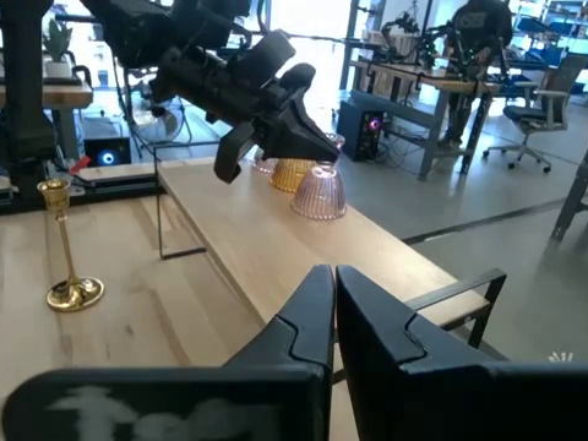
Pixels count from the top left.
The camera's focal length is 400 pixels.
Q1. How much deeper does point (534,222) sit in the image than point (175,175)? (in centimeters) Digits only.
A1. 235

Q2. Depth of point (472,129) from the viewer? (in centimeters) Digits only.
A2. 356

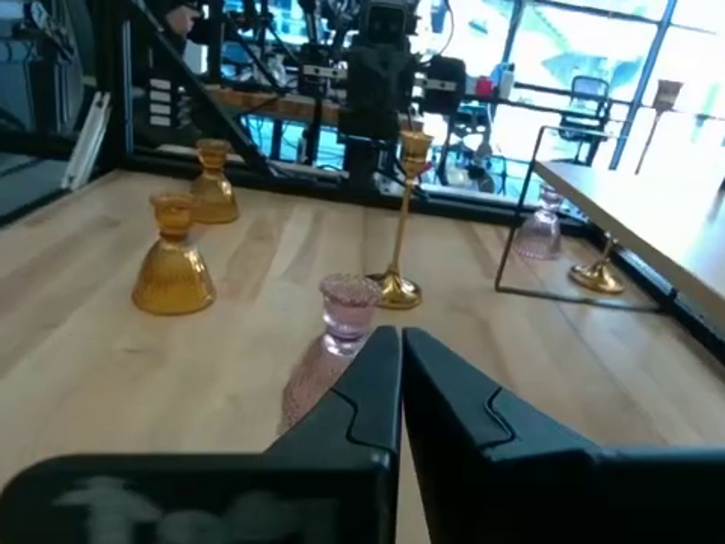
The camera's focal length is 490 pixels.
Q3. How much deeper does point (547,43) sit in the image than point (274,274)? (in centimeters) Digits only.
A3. 315

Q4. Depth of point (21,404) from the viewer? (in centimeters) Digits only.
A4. 29

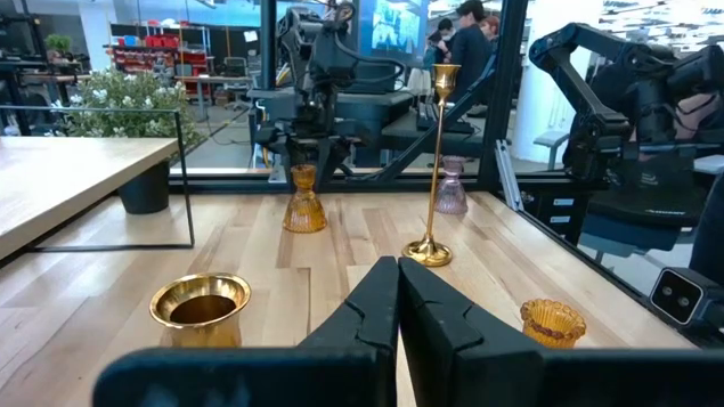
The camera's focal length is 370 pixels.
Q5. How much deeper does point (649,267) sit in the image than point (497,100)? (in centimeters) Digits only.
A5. 69

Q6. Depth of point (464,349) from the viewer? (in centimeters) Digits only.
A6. 6

